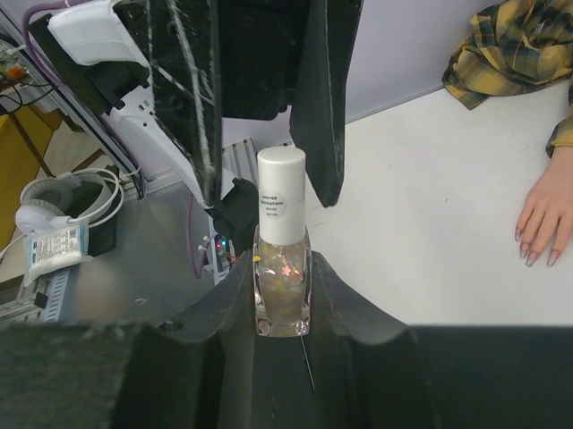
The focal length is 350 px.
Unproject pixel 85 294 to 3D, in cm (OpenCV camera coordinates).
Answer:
(-41.1, 15.4, 70.5)

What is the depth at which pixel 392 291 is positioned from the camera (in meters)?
0.535

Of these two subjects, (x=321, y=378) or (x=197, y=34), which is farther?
(x=197, y=34)

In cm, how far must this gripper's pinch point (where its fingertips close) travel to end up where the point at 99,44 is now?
34.0

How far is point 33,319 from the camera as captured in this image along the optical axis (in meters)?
0.701

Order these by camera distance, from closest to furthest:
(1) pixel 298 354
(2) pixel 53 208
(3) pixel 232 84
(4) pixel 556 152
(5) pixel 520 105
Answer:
(3) pixel 232 84 < (1) pixel 298 354 < (4) pixel 556 152 < (5) pixel 520 105 < (2) pixel 53 208

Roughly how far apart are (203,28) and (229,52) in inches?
1.56

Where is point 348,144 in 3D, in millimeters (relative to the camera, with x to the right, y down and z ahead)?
(134, -163, 765)

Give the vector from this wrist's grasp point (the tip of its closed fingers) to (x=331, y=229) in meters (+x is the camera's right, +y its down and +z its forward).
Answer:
(0.082, 0.001, 0.490)

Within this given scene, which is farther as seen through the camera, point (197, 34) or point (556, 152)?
point (556, 152)

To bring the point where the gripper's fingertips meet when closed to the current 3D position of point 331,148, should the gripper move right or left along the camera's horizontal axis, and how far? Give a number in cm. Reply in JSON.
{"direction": "right", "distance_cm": 1.8}

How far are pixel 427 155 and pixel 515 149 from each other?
0.150 m

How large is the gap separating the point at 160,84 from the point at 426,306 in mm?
482

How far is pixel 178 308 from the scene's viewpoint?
2.036 ft

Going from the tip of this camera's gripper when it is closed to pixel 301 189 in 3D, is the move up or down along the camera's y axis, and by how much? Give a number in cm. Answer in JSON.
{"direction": "up", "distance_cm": 2.7}

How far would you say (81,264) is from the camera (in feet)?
2.493

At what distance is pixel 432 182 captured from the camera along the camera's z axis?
25.19 inches

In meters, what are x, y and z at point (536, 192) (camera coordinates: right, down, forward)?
(0.391, -0.041, 0.543)

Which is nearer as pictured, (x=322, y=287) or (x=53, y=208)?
(x=322, y=287)

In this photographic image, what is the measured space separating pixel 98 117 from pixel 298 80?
717mm

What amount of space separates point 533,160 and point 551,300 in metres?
0.267

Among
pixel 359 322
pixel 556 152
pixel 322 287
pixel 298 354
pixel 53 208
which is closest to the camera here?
pixel 359 322

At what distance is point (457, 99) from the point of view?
750mm

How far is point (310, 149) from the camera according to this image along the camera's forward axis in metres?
0.152

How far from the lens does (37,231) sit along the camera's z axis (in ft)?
2.428

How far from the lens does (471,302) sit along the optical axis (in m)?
0.493

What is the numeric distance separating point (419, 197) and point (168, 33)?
572 mm
